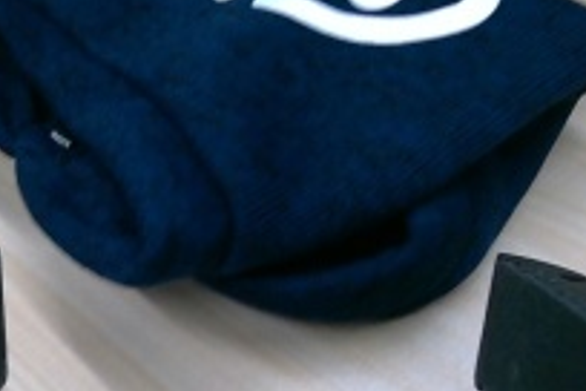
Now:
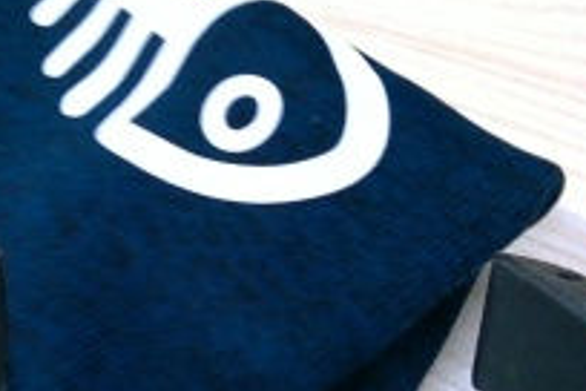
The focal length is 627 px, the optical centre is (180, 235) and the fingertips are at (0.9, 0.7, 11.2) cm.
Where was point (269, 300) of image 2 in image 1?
[410, 103]
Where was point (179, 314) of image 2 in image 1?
[334, 115]
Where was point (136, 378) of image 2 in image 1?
[303, 156]
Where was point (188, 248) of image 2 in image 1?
[339, 73]
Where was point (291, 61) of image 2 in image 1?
out of view
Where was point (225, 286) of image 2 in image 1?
[372, 96]
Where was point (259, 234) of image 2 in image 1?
[399, 61]
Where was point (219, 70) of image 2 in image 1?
out of view
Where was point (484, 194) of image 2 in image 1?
[581, 31]
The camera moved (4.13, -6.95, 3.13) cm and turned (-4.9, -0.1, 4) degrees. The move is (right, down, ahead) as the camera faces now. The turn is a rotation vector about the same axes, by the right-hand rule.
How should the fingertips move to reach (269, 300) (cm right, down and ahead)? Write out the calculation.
Same point in image 1: (410, 103)
Lens distortion: small
Without the rotation = (410, 103) rotated by (4.9, 0.1, -4) degrees = (405, 29)
Disparity in y = 29 - 300 = -271 px
Pixels from centre = 29 - 235 = -206 px
Depth = (focal length * move down - pixels from centre * move ahead) / disparity = (627 * (-6.95) - (-206) * 3.13) / (-271) = (-4357.65 - (-644.78)) / (-271) = -3712.87 / (-271) = 13.7 cm
Right of the camera = (x - centre x) * depth / focal length = (269 - 180) * 13.7 / 627 = 1.9 cm
Down from the camera = (y - centre y) * depth / focal length = (300 - 235) * 13.7 / 627 = 1.4 cm
Offset = (right, down, depth) - fingertips = (1.9, 1.4, 13.7) - (0.9, 0.7, 11.2) = (1.0, 0.7, 2.5) cm
Would closing now pinch that exact spot? no
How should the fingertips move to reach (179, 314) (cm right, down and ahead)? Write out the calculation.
Same point in image 1: (334, 115)
Lens distortion: small
Without the rotation = (334, 115) rotated by (4.9, 0.1, -4) degrees = (328, 47)
Disparity in y = 47 - 314 = -267 px
Pixels from centre = 47 - 235 = -188 px
Depth = (focal length * move down - pixels from centre * move ahead) / disparity = (627 * (-6.95) - (-188) * 3.13) / (-267) = (-4357.65 - (-588.44)) / (-267) = -3769.21 / (-267) = 14.1 cm
Right of the camera = (x - centre x) * depth / focal length = (179 - 180) * 14.1 / 627 = 0.0 cm
Down from the camera = (y - centre y) * depth / focal length = (314 - 235) * 14.1 / 627 = 1.8 cm
Offset = (right, down, depth) - fingertips = (0.0, 1.8, 14.1) - (0.9, 0.7, 11.2) = (-0.9, 1.1, 2.9) cm
Would closing now pinch that exact spot? no
